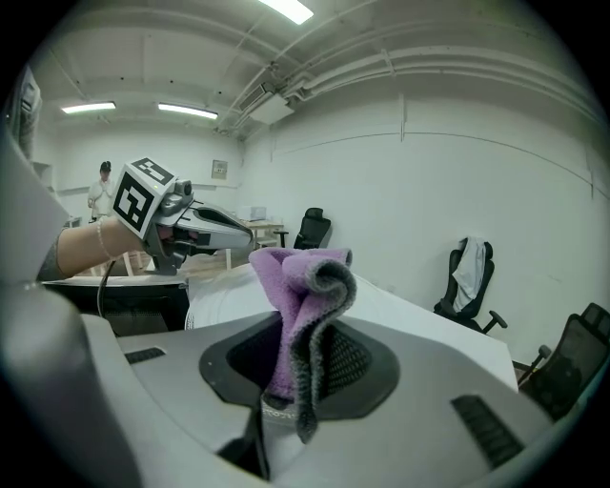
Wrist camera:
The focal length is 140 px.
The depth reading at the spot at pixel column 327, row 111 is 1.87 m.
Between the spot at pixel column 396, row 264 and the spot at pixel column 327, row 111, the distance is 2.54 m.
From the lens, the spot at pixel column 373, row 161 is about 1.54 m away.
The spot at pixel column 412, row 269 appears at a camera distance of 1.36 m.
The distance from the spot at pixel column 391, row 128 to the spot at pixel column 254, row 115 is 2.56 m.
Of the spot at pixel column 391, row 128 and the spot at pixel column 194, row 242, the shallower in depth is the spot at pixel column 194, row 242.
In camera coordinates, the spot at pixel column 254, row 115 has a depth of 2.27 m.
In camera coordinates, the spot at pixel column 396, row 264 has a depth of 1.48 m.
